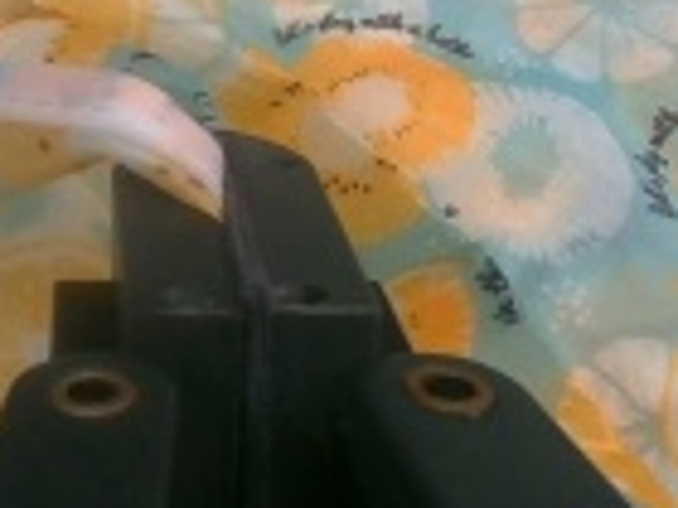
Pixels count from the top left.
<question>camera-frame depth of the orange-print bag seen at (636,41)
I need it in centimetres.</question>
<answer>Its depth is about 27.5 cm.</answer>
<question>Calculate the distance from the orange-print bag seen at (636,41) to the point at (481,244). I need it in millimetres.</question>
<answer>I'd say 72 mm.</answer>
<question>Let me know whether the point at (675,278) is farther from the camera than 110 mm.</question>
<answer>Yes</answer>
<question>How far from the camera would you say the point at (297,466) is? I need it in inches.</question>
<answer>Roughly 3.3 in.</answer>
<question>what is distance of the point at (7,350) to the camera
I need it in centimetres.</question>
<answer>Close to 21.4 cm.</answer>
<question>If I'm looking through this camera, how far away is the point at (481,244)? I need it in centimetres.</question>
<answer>That's 24.4 cm.</answer>
